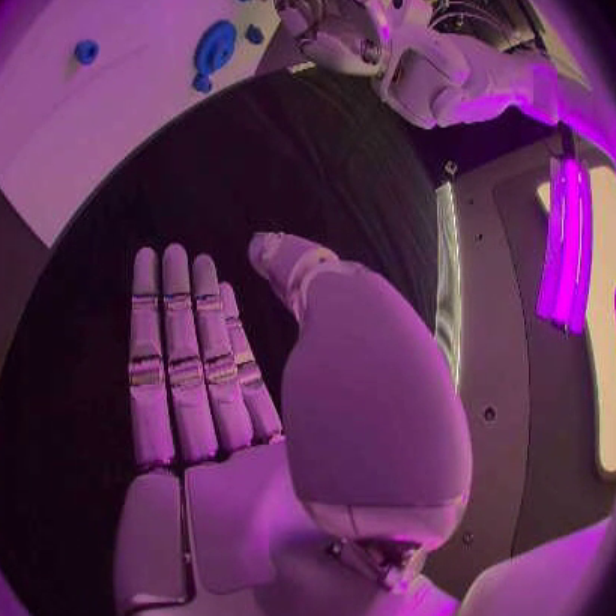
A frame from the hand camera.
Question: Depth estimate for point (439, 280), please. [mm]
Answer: 1591 mm

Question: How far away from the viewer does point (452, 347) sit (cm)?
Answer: 127.2 cm

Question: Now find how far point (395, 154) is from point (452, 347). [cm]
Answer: 132.4 cm

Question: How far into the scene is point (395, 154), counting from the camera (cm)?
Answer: 148.5 cm

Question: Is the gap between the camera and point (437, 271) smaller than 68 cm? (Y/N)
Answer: N

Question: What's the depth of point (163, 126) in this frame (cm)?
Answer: 18.1 cm

